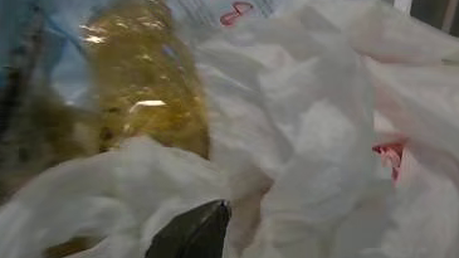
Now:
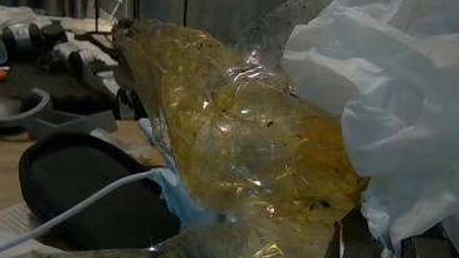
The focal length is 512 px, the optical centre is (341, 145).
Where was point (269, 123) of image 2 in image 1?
moved
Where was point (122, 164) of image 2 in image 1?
out of view
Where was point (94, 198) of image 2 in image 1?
out of view
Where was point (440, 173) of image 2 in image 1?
moved
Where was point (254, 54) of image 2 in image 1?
moved
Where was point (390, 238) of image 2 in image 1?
moved
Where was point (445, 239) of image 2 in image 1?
on the gripper
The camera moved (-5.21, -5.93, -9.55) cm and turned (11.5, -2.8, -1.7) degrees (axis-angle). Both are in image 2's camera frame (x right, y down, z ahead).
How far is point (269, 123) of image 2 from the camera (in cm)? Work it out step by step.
Match in image 1: it moved, so can't triangulate
Depth by eye ≈ 12.1 cm
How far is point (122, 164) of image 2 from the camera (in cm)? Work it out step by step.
Match in image 1: out of view, so can't triangulate
Depth by eye ≈ 38.3 cm
